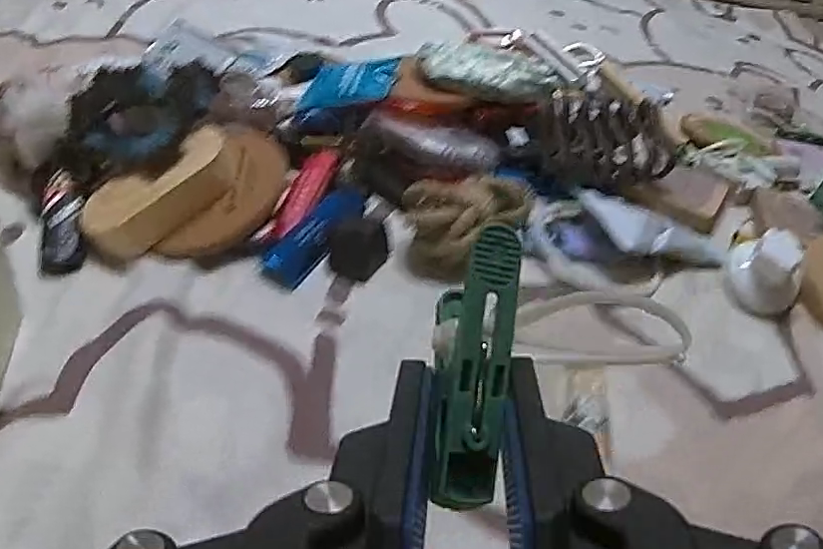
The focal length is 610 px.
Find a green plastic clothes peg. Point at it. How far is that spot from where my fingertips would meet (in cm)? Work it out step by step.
Where the fingertips would meet: pixel (458, 383), depth ≈ 13.1 cm
Green plastic clothes peg: pixel (478, 337), depth ≈ 10.8 cm
Forward = object depth - fingertip depth = 10.8 - 13.1 = -2.3 cm
Right of the fingertips ≈ 0.4 cm
Down from the fingertips ≈ -1.4 cm
Distance = sqrt(forward^2 + right^2 + down^2) = sqrt((-2.3)^2 + 0.4^2 + (-1.4)^2) = 2.7 cm
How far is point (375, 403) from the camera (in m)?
0.25
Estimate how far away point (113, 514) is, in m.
0.17
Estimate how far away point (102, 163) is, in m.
0.29
